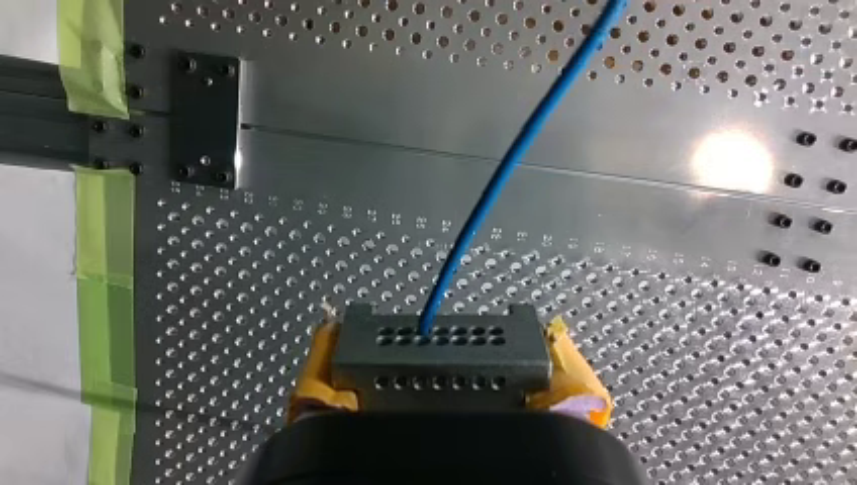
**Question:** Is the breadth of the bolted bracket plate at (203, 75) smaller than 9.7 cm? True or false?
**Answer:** True

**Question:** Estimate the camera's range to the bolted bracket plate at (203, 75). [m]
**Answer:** 0.462 m

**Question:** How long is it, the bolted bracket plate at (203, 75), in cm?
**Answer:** 9.7 cm

